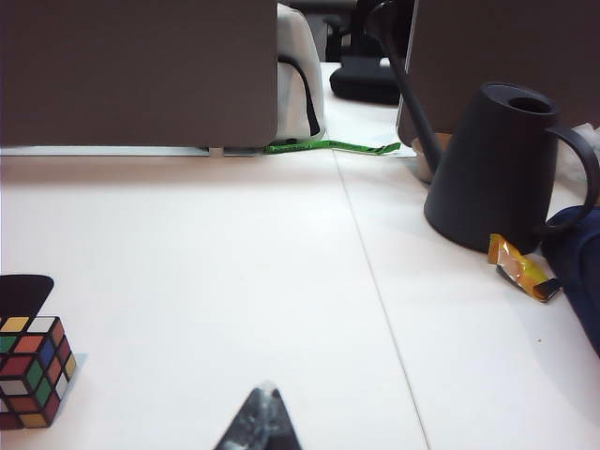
left or right to line up w/ the cube at pixel (38, 363)?
Answer:
left
How far to go forward till I'm level with the cube at pixel (38, 363), in cm? Just the number.
Answer:
13.9
